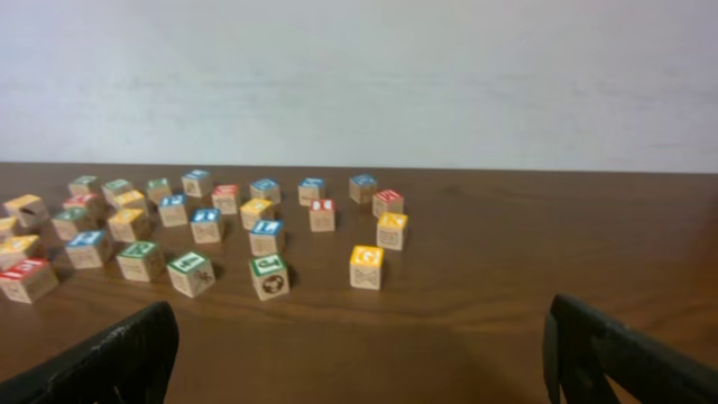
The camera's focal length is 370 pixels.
The green-edged cube located at [191, 269] is where the yellow block located at [367, 256] has to end up. Which way does it move, left or right?
[A] left
[B] right
A
Would the green block located at [270, 264] be too far for the gripper if its fingertips can move just 600 mm?
[A] Yes
[B] No
B
